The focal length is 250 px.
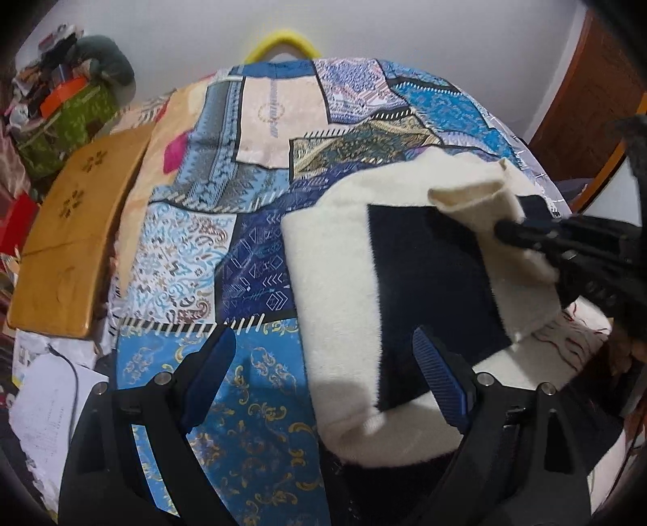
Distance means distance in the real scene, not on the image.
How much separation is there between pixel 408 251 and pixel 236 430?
0.620 feet

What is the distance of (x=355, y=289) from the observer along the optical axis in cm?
16.6

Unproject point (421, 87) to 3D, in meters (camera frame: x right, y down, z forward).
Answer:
(0.243, -0.431, 0.475)

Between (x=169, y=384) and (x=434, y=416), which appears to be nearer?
(x=169, y=384)

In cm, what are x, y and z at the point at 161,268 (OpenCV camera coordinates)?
(-15.7, 0.7, 20.3)

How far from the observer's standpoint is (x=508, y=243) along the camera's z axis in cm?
14.4

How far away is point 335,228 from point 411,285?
7.1 centimetres

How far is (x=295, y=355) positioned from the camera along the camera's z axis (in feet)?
0.528

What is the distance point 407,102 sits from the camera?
1.339 ft

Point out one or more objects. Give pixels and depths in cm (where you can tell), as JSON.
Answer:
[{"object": "cable", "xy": [76, 391]}, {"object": "green box", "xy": [65, 121]}, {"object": "patchwork bedspread", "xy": [227, 226], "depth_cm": 25.1}, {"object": "cream tube", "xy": [481, 198]}]

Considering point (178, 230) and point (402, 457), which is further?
point (178, 230)

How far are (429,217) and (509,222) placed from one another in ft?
0.234

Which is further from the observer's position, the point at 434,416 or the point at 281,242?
the point at 281,242

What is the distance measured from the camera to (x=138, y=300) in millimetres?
182

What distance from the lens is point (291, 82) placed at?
1.467 ft

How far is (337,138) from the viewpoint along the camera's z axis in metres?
0.390

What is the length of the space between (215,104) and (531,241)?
0.532 meters

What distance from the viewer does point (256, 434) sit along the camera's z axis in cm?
14.1
